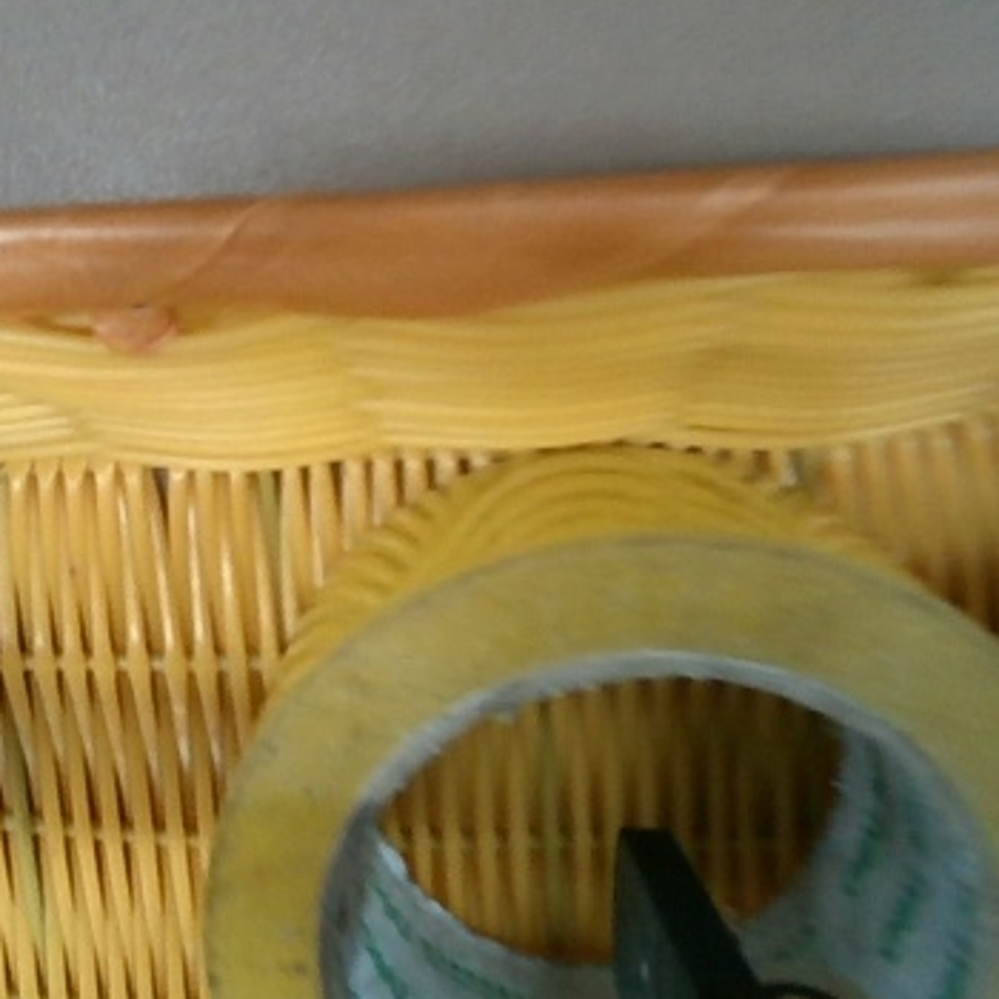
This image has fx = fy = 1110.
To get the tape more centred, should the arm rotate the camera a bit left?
no
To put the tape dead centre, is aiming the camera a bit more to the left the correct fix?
no
